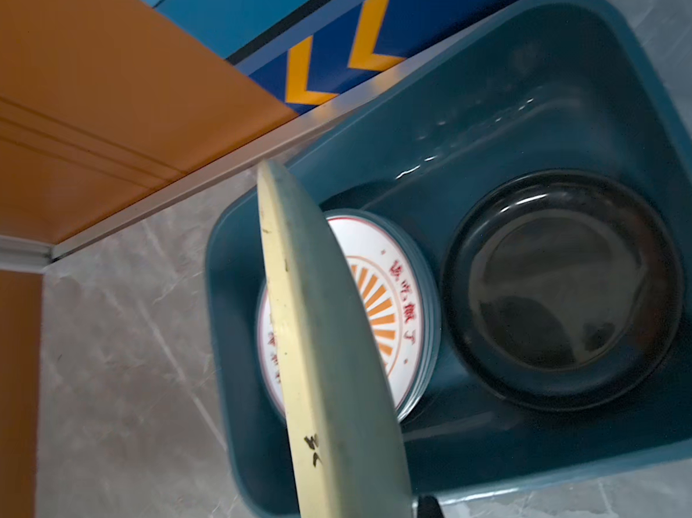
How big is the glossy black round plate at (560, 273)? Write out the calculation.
Actual span ≈ 14.6 cm
Edges: (527, 175), (598, 404)
Span in the image = √((598 − 527)² + (404 − 175)²) = 240 px
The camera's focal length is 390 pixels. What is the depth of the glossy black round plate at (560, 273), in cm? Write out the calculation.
Distance from the camera = focal length × actual span / span in the image = 390 × 14.6 / 240 = 23.7 cm
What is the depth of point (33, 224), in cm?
63.0
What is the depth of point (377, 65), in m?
0.39
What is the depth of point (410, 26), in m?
0.35
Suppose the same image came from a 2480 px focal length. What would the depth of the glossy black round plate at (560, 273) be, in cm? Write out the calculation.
Distance from the camera = focal length × actual span / span in the image = 2480 × 14.6 / 240 = 150.9 cm
